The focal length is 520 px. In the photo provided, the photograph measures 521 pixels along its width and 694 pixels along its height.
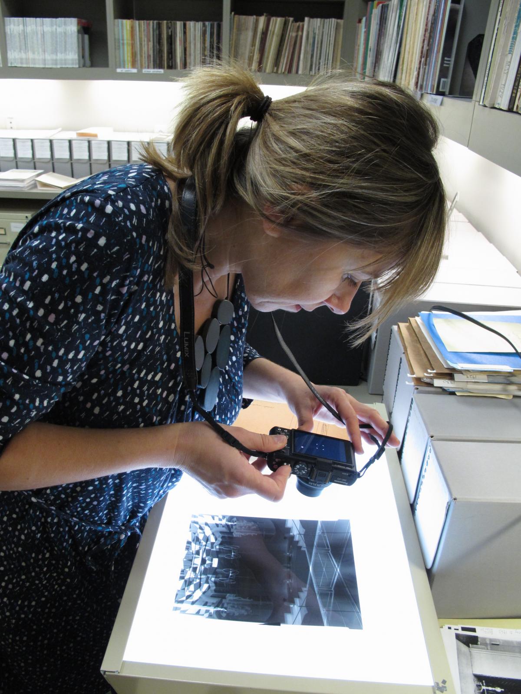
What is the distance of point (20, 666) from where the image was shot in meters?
0.92

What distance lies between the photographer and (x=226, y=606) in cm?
82

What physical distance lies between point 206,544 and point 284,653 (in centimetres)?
23

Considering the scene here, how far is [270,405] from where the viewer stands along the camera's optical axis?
1.56 m

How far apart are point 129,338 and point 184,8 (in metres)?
3.07

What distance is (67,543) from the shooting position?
83 cm

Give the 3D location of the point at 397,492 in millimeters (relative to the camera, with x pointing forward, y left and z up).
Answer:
(1008, -264, -280)

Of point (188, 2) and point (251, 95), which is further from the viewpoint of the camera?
point (188, 2)

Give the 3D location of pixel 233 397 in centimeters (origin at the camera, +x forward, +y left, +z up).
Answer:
(97, 5, -9)

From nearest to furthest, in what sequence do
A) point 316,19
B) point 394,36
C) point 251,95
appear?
1. point 251,95
2. point 394,36
3. point 316,19

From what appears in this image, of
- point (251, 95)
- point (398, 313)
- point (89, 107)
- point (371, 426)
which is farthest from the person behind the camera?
point (89, 107)

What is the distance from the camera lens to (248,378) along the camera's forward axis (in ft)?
3.67

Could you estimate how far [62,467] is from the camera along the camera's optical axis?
67cm

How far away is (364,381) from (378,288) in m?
1.15

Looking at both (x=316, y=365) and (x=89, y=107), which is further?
(x=89, y=107)

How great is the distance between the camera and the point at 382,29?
2268 mm

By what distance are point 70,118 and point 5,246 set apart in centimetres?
110

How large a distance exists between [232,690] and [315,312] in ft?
4.21

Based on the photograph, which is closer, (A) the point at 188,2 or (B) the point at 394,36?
(B) the point at 394,36

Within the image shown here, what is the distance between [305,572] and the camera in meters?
0.87

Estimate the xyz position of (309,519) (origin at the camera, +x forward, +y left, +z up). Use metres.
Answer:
(0.96, -0.09, -0.32)

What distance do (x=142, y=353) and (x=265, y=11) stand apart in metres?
3.00

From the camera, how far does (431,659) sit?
2.40 ft
